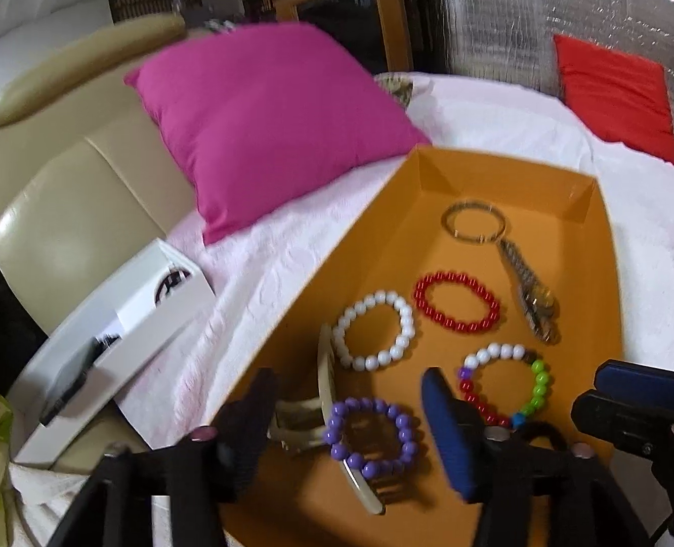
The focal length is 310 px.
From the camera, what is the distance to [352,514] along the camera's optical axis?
0.467 feet

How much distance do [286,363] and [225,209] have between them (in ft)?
0.805

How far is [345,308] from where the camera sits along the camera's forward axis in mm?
246

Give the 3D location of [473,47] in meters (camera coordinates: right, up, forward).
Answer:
(0.449, 0.775, 0.767)

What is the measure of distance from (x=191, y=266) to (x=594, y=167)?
24.22 inches

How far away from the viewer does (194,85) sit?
0.339 m

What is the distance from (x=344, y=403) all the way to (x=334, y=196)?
0.979 feet

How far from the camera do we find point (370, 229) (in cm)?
25.9

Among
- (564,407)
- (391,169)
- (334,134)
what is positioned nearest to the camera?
(564,407)

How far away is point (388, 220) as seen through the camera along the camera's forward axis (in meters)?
0.285

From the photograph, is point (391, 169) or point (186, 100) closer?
point (186, 100)

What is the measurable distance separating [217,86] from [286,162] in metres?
0.152

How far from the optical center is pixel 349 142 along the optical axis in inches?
16.23

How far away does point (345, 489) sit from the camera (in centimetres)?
15.4

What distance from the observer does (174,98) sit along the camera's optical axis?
0.338 meters

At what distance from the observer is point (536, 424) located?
14.6 cm

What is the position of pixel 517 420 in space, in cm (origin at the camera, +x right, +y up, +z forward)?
(11.0, -8.8, 14.9)

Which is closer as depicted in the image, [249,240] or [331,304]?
[331,304]

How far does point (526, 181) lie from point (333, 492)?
1.068 feet

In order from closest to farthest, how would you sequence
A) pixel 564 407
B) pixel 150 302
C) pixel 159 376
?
pixel 564 407, pixel 159 376, pixel 150 302

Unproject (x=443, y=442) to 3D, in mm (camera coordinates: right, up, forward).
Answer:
(33, -52, 82)

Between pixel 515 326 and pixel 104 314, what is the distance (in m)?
0.446

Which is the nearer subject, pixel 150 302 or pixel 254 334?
pixel 254 334
